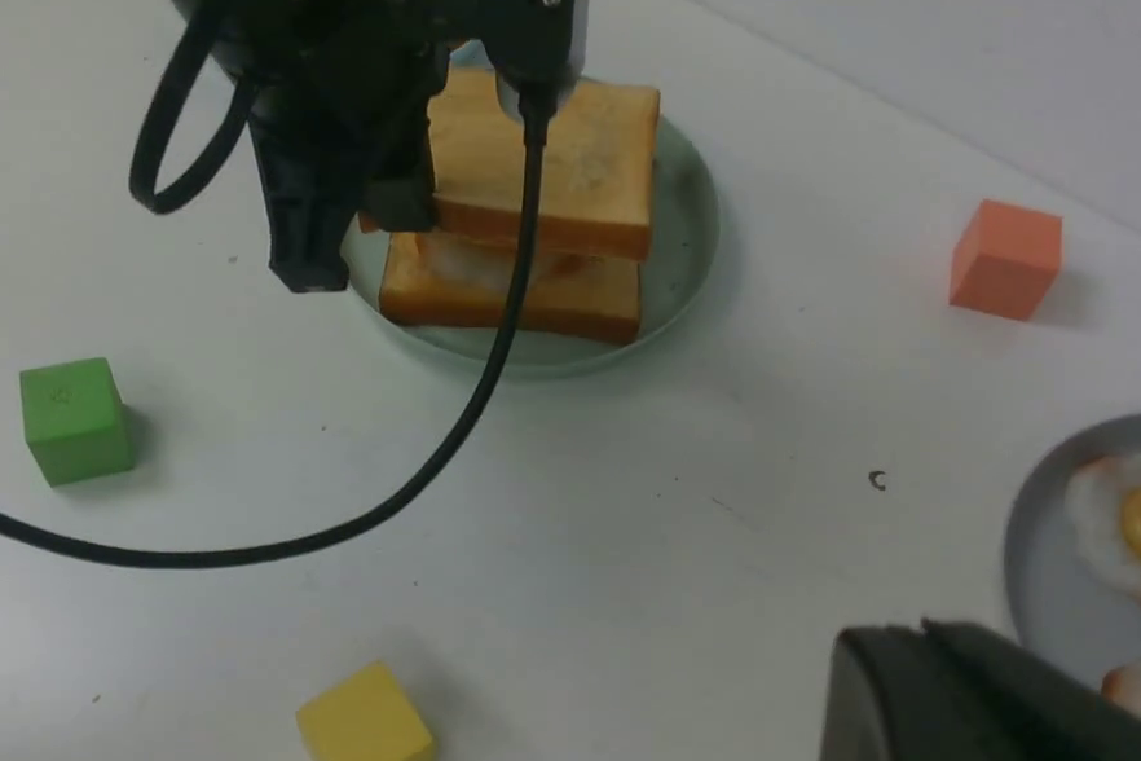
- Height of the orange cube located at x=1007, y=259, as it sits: 37 millimetres
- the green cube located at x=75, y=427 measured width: 38 millimetres
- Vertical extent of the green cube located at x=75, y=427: 35 millimetres
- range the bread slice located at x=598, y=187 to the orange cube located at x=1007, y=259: 186 millimetres
